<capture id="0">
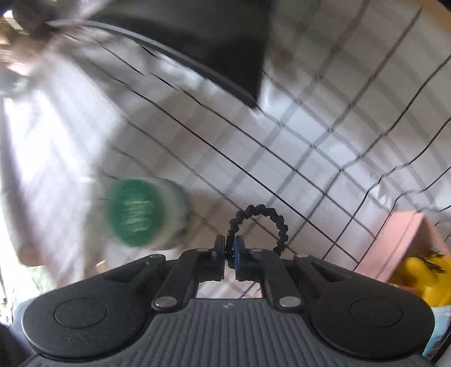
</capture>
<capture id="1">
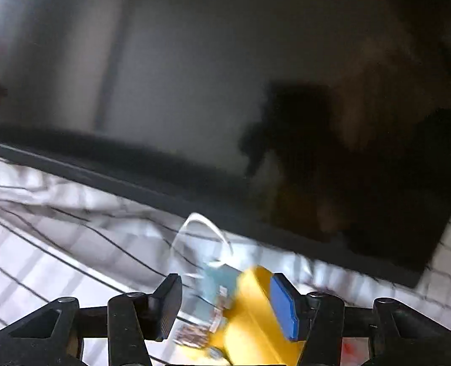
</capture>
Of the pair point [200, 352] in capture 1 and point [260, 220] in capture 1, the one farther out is point [260, 220] in capture 1.
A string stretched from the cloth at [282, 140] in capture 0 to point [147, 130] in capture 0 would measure 7.1 inches.
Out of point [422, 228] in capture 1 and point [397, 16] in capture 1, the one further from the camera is point [422, 228] in capture 1.
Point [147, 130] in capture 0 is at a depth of 10.3 inches.
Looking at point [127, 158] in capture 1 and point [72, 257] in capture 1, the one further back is point [127, 158] in capture 1.
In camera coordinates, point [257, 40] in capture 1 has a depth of 9.0 inches.
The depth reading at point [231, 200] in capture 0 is 10.0 inches.
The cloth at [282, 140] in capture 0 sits 9.9 inches from the camera.
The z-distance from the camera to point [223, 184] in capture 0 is 10.2 inches.
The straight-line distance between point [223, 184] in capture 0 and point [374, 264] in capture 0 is 8.8 inches.
